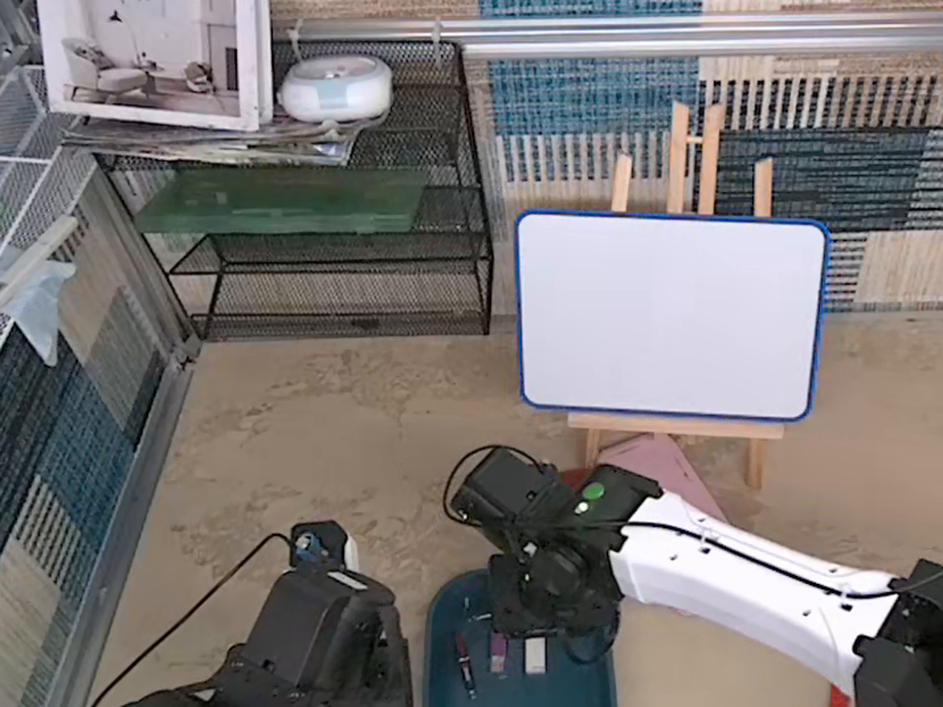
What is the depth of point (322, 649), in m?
0.525
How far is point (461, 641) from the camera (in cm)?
95.9
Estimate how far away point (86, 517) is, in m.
1.070
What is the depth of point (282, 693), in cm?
51.4
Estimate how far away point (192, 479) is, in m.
1.098
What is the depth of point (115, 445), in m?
1.136
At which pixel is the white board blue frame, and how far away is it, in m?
(743, 335), 0.975 m
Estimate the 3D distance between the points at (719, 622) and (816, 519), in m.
0.441
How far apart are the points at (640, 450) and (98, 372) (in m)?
0.598
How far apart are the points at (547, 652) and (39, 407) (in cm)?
55.3
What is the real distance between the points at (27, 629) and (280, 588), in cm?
58.6
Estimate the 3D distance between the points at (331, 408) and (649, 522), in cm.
62.5
